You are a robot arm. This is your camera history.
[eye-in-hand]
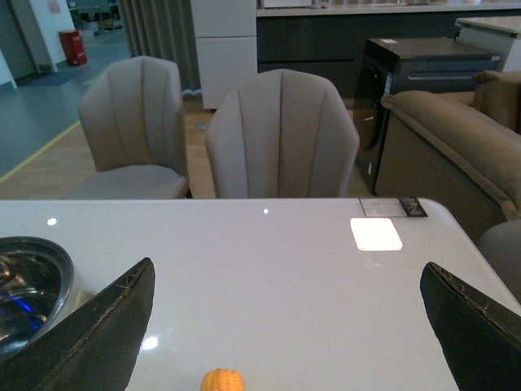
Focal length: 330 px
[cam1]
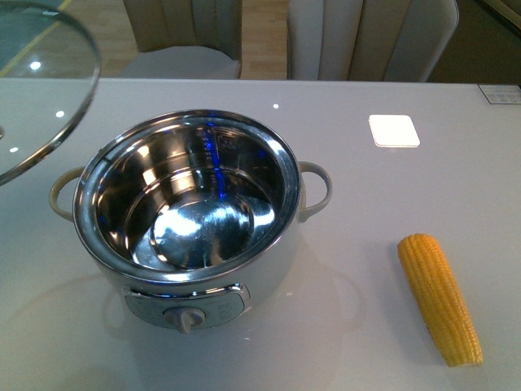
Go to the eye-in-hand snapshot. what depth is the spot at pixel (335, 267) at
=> 23.6 inches.
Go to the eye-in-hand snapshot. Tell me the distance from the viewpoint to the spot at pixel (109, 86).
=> 51.6 inches.
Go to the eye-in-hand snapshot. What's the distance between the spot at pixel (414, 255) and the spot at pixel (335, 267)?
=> 6.5 inches.
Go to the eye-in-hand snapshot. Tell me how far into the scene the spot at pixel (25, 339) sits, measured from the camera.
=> 17.1 inches.
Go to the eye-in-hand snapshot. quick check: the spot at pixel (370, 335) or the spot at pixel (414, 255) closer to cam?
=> The spot at pixel (370, 335).
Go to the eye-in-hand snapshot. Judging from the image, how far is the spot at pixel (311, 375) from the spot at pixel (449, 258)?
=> 14.6 inches.
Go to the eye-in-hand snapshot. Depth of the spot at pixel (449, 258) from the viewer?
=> 24.2 inches.
